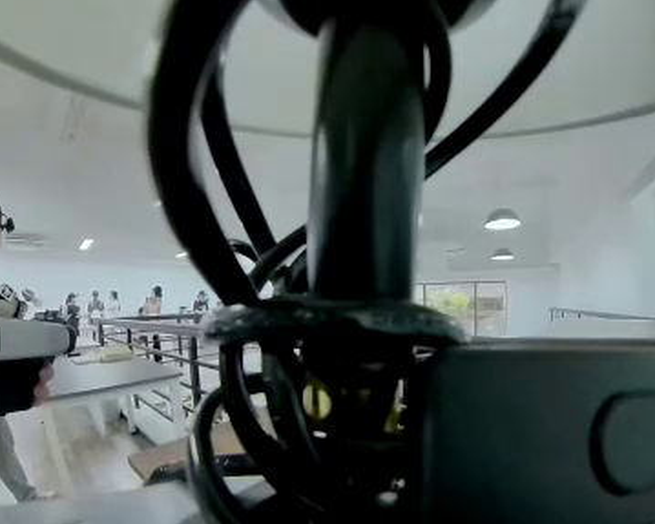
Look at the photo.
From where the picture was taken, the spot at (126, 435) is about 1.86m away.
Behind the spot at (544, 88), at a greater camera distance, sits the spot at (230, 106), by 0.92m.
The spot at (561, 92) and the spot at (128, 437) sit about 5.46m from each other.
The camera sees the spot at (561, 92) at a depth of 2.28m.
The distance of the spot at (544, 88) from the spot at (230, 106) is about 3.57m.
